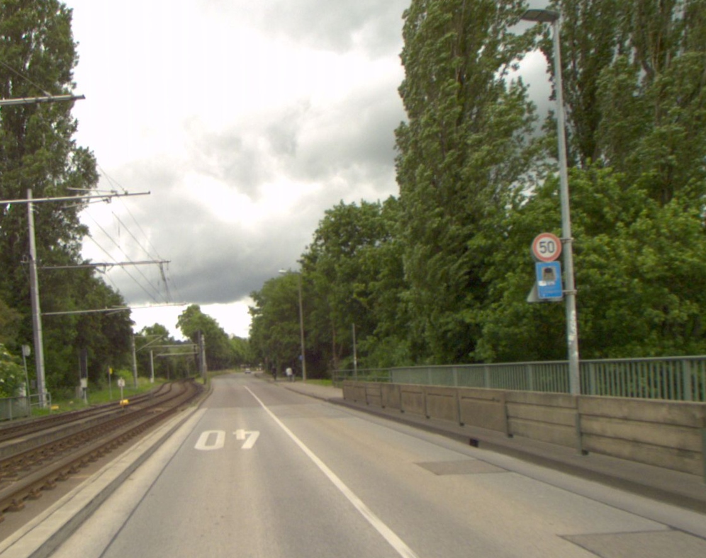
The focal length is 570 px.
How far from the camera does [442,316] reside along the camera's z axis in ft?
96.5

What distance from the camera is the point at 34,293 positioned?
3158cm

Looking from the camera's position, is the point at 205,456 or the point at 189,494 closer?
the point at 189,494

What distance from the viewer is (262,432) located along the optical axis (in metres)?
15.3

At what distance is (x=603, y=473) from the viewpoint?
7.95 m

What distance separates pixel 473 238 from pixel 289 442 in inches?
771

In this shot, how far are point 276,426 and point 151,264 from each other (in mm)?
17556

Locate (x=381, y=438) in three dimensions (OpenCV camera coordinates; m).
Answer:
(0.59, 3.78, 13.70)

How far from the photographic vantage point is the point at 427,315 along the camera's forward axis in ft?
98.7

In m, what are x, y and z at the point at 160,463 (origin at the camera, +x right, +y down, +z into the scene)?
(-3.62, 3.41, 9.94)

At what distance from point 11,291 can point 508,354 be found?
28.1 meters

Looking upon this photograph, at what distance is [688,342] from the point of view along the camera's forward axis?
2857 centimetres

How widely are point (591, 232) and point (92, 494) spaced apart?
25.2 meters

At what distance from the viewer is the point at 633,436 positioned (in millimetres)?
7360

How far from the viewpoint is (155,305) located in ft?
101

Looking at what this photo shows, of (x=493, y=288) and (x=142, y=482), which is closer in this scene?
(x=142, y=482)

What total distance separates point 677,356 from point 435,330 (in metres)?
9.84

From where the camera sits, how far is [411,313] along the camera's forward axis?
35.7m

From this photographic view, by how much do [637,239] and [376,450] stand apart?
1851cm

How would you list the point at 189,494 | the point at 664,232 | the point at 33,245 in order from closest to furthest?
the point at 189,494
the point at 664,232
the point at 33,245

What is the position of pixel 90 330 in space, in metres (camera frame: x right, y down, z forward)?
(-20.51, 3.73, 41.61)

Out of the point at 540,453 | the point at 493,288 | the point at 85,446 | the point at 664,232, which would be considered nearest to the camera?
the point at 540,453

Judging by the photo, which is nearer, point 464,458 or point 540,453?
point 540,453
